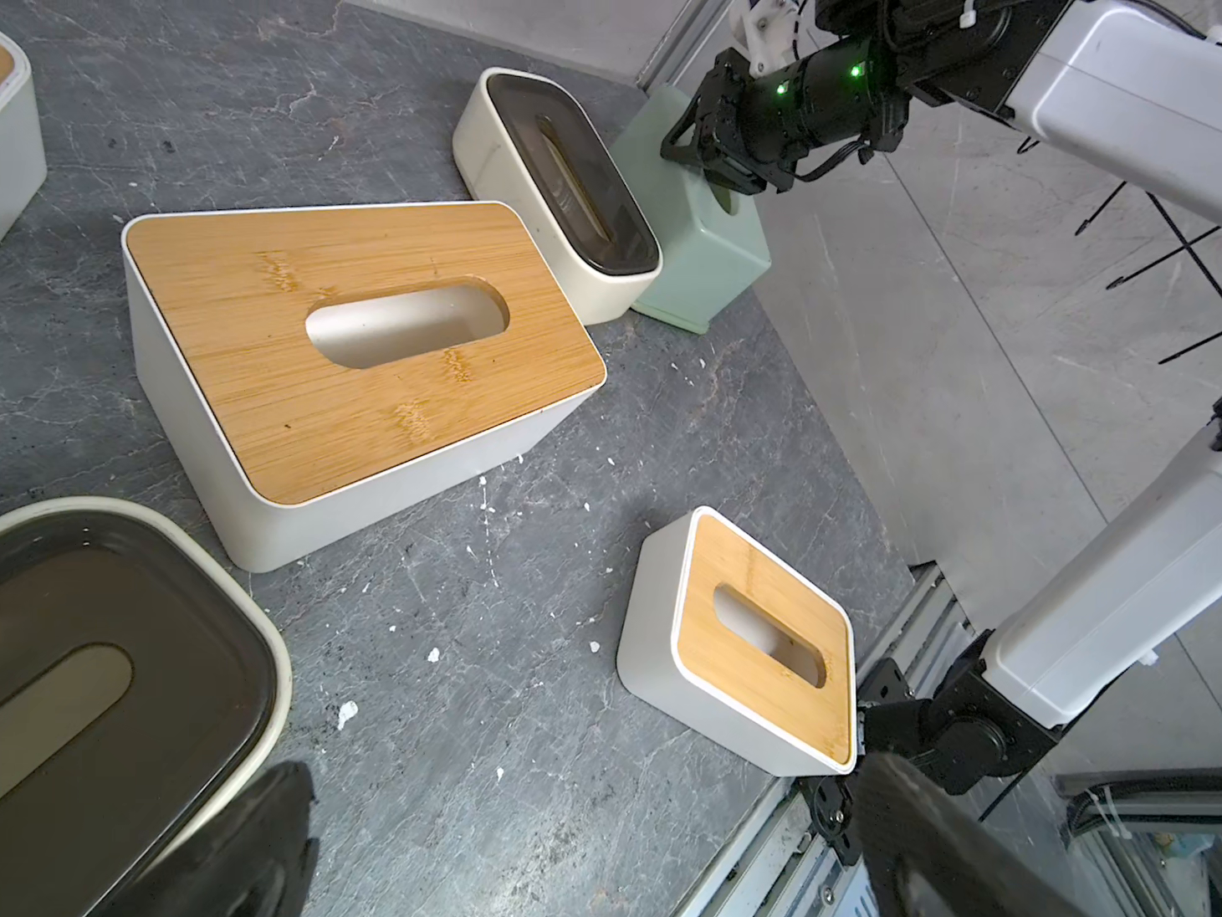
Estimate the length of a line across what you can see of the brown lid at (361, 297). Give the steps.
True size ≈ 12.7 cm
Edge pixels: (326, 208), (423, 454)
Size in pixels = √((423 − 326)² + (454 − 208)²) = 264 px
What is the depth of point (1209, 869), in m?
0.82
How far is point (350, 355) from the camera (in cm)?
27.5
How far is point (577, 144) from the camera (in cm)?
48.7
